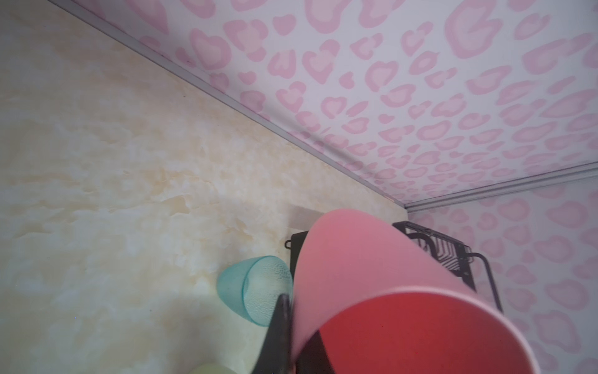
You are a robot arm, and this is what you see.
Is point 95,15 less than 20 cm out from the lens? no
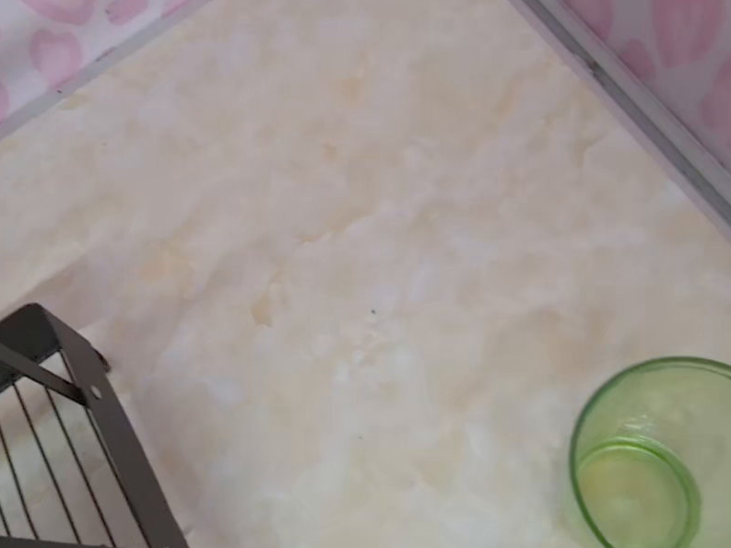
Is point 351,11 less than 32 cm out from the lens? no
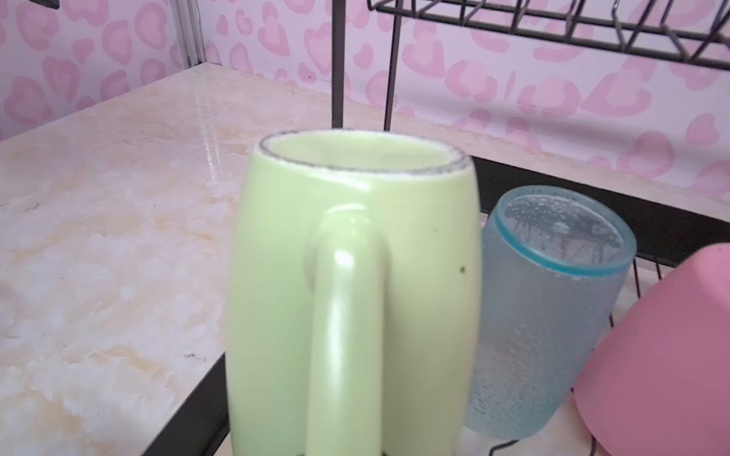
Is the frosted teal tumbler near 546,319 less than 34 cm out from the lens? yes
